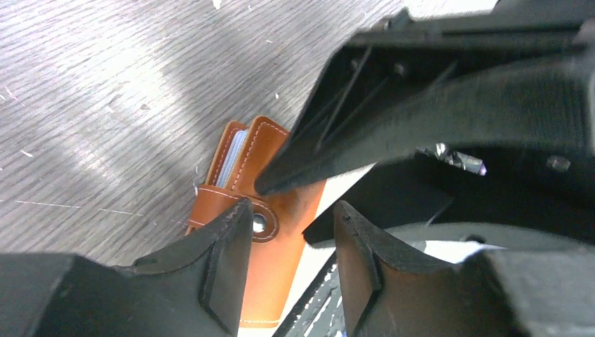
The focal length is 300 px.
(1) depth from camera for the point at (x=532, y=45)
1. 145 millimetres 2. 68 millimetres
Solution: 2. 68 millimetres
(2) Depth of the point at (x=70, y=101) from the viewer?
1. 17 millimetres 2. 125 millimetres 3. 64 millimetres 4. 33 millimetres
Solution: 2. 125 millimetres
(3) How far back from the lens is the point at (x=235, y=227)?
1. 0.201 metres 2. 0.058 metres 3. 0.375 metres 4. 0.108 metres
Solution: 4. 0.108 metres
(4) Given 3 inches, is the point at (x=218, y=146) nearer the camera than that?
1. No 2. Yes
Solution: 1. No
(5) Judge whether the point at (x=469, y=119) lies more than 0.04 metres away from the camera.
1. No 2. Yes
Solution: 2. Yes
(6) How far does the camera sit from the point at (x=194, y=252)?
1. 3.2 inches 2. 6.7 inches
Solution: 1. 3.2 inches
